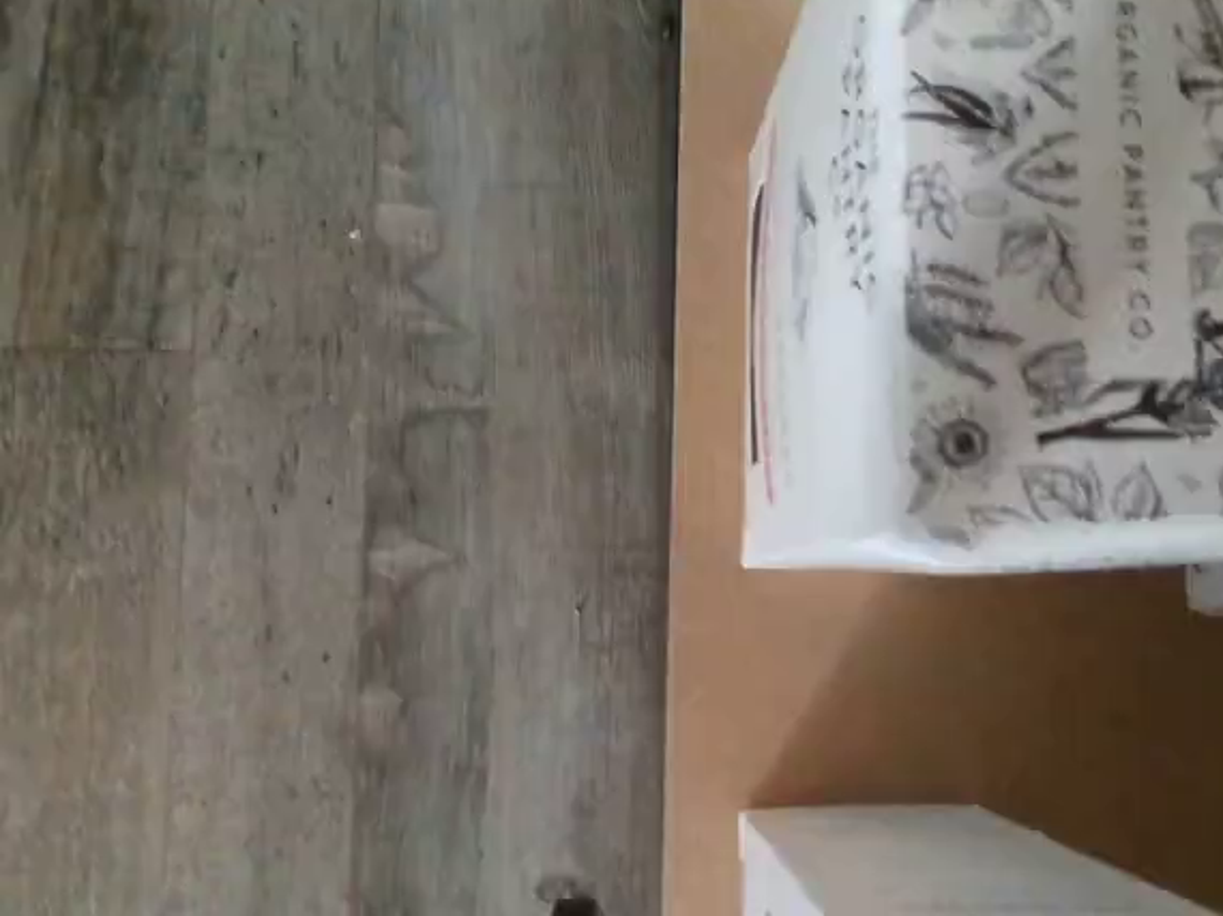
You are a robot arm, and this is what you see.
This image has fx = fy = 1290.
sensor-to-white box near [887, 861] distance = 0.262 m
